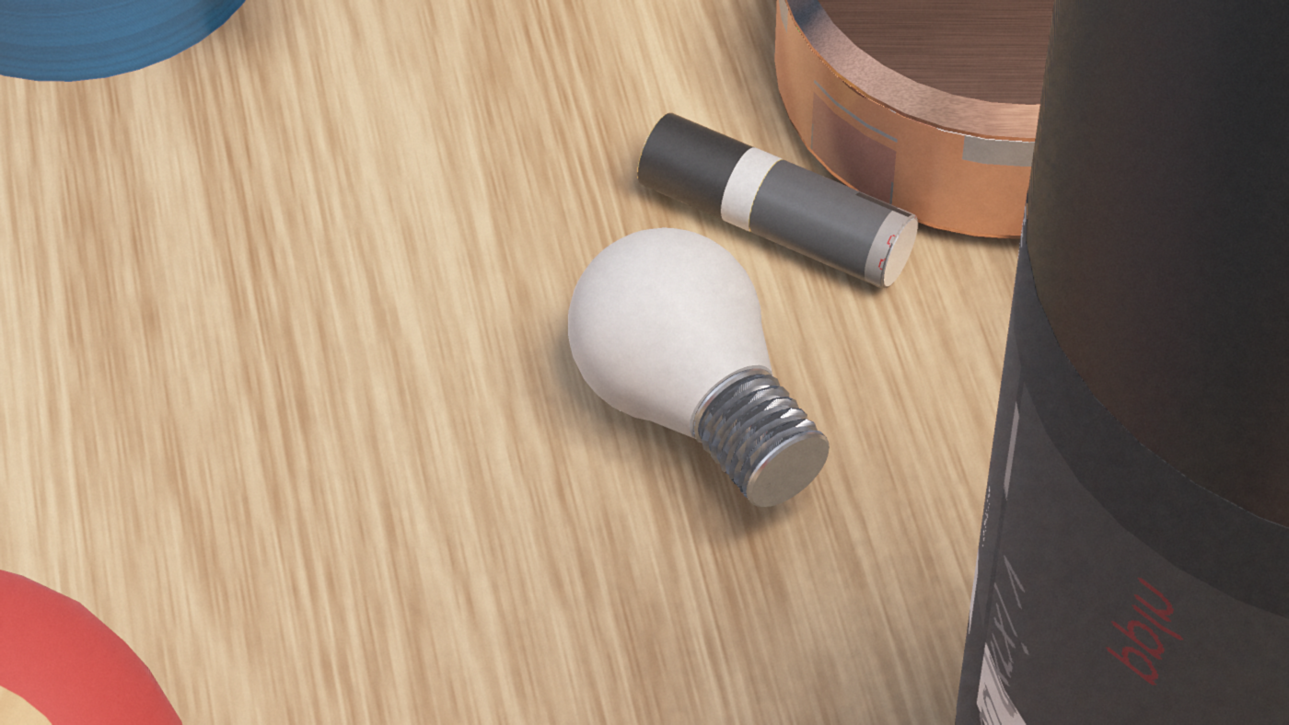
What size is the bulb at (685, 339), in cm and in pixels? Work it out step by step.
Physical size ~ 5.0 cm
Edge pixels: (585, 269), (826, 437)
Size in pixels = sqrt((826 - 585)**2 + (437 - 269)**2) = 294 px
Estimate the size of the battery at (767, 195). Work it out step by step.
Physical size ~ 5.2 cm
Edge pixels: (644, 143), (908, 256)
Size in pixels = sqrt((908 - 644)**2 + (256 - 143)**2) = 287 px
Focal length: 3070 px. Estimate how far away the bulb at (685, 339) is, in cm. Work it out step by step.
Depth = focal length * physical size / size in pixels = 3070 * 5.0 / 294 = 52.2 cm
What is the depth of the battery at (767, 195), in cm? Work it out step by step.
Depth = focal length * physical size / size in pixels = 3070 * 5.2 / 287 = 55.6 cm
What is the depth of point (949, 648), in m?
0.500
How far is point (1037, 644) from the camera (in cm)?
38.2
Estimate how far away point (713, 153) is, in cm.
54.7
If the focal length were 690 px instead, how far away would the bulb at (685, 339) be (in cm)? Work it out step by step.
Depth = focal length * physical size / size in pixels = 690 * 5.0 / 294 = 11.7 cm
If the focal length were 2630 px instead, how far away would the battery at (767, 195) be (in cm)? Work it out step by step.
Depth = focal length * physical size / size in pixels = 2630 * 5.2 / 287 = 47.7 cm
